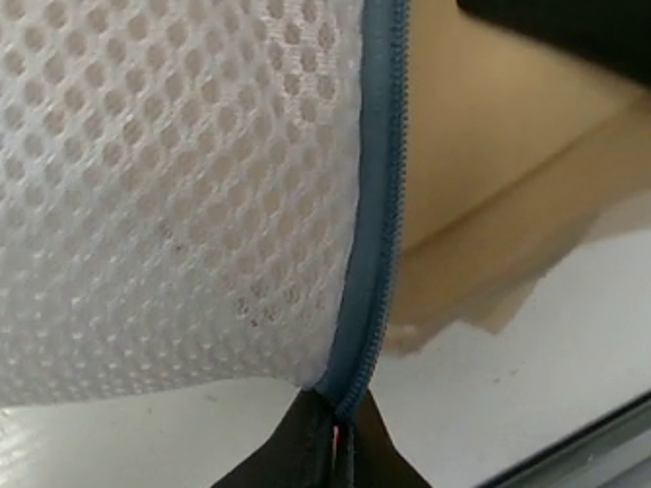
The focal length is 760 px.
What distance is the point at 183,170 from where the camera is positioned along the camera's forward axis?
0.371 feet

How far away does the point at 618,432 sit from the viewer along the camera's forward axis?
0.289 meters

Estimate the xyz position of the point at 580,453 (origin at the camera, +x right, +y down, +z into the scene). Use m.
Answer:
(0.100, 0.082, 0.286)

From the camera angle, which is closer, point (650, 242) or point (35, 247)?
point (35, 247)

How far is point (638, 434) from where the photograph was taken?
0.290 metres

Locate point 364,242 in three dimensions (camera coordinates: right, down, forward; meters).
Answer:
(0.006, 0.000, 0.121)

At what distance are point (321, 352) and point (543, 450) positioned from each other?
7.43 inches

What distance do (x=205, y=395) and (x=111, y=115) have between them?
160 millimetres

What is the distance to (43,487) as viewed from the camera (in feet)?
0.810

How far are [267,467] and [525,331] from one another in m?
0.198

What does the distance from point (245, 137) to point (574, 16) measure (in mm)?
81

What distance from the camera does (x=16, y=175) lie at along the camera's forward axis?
0.368 ft

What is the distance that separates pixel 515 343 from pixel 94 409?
15.0 centimetres

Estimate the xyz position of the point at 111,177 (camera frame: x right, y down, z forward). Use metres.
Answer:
(-0.030, -0.009, 0.112)

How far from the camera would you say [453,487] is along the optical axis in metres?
0.277

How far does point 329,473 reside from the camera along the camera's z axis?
0.096 metres

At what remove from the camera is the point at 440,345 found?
27.1 cm

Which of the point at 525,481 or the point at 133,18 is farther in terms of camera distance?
the point at 525,481

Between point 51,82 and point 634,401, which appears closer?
point 51,82

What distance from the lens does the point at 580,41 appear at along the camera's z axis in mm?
156

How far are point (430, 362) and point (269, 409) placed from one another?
0.196ft
